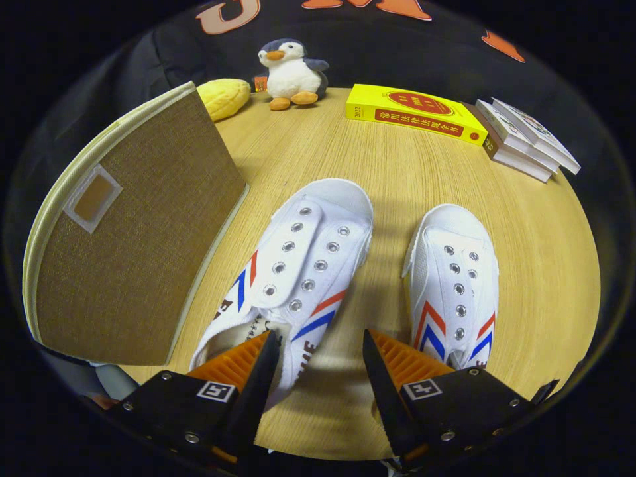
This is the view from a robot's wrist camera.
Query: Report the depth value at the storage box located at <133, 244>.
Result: About 11.7 cm
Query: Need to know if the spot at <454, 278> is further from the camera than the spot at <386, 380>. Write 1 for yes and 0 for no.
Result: 1
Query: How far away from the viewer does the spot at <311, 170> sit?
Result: About 27.5 cm
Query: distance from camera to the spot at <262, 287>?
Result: About 13.9 cm
